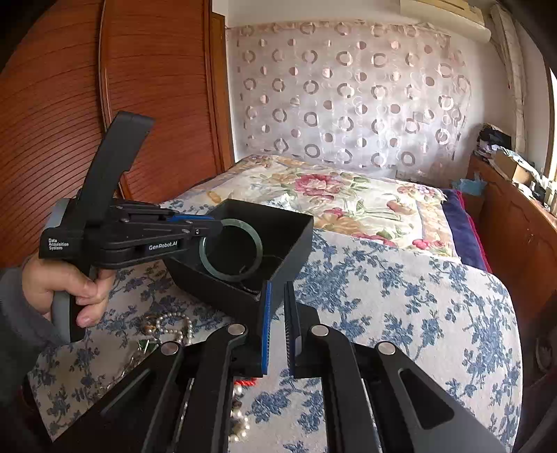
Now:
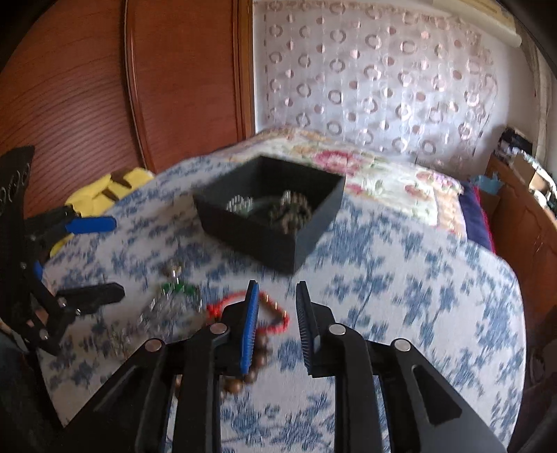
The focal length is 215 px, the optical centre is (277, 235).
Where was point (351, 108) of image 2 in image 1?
[328, 129]
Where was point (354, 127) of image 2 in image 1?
[332, 147]
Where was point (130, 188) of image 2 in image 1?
hidden
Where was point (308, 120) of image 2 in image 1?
[286, 145]
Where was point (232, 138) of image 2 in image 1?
[211, 170]
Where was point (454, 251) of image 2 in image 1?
[437, 276]
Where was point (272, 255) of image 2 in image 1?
[240, 312]
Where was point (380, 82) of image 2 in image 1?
[354, 99]
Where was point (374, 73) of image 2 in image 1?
[347, 90]
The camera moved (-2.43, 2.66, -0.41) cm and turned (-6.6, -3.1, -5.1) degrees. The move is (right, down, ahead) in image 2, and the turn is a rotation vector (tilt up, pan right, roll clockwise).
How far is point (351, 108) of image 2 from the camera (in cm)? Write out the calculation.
Same point in image 1: (328, 129)
Lens distortion: too large to triangulate
Depth ≈ 166.0 cm
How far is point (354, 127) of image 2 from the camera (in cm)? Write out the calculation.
Same point in image 1: (332, 147)
Lens distortion: too large to triangulate
Depth ≈ 176.5 cm
